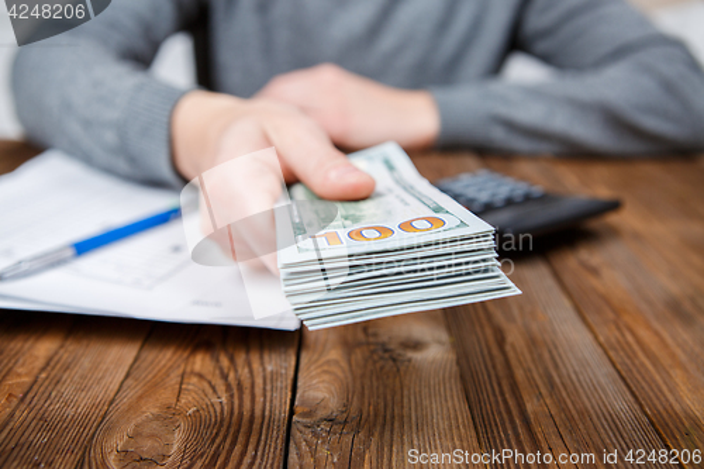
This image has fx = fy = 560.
[request] What's the camera depth reading for the 100 dollar bill at <378, 213> (mm)?
[reply] 189 mm
